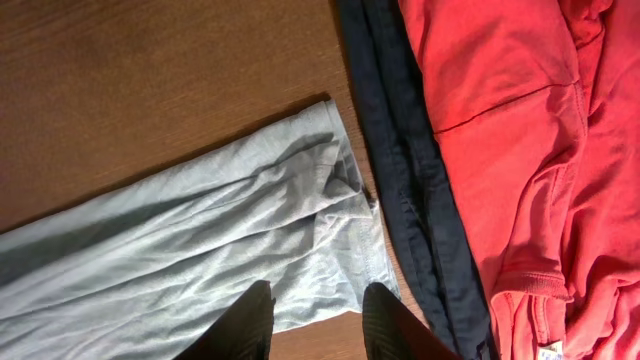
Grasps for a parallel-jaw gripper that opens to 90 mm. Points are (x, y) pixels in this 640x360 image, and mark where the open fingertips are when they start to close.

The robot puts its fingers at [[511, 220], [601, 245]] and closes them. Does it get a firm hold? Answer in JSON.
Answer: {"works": false, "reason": "misses"}

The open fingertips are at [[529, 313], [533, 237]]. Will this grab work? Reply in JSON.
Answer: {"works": false, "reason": "slips"}

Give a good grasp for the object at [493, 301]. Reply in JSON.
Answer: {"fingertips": [[488, 263], [572, 289]]}

